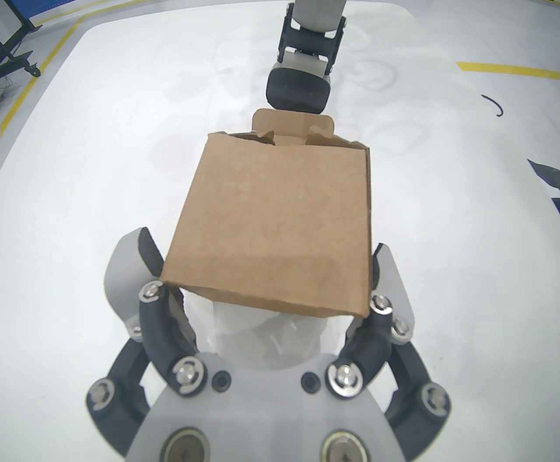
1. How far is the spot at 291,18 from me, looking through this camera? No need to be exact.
~6 in
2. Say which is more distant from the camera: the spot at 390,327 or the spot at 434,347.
The spot at 434,347
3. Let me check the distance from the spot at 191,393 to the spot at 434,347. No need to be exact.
~6 in
